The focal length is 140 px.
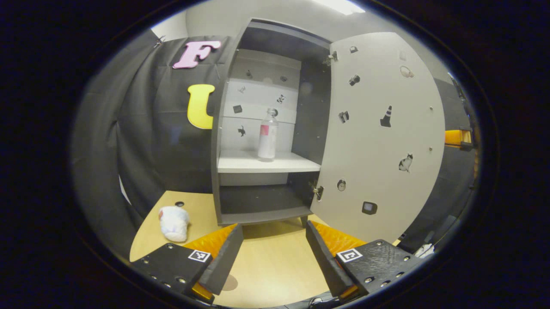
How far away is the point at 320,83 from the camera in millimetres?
142

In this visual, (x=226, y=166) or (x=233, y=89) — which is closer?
(x=226, y=166)

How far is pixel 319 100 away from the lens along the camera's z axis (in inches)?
5.86

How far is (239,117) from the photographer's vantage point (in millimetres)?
175

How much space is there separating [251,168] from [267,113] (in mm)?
105

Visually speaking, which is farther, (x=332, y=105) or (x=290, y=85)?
(x=290, y=85)

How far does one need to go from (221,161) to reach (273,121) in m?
0.07

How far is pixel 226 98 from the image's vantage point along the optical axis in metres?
0.16

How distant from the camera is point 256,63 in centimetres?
15.8

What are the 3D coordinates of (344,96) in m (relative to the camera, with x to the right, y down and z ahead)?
(0.069, -0.068, 0.111)

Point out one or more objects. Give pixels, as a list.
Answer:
- pale cabinet door (378, 137)
- round brown coaster (230, 282)
- clear bottle (267, 135)
- wooden table (275, 266)
- crumpled white cloth (174, 223)

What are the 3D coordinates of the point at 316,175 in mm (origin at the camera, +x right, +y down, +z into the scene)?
(51, 26, 159)

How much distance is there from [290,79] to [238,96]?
8.8 centimetres

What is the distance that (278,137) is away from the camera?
0.662 ft

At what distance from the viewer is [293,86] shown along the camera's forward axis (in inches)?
7.37

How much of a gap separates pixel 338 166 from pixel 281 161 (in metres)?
0.06

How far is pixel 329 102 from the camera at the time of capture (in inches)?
5.19
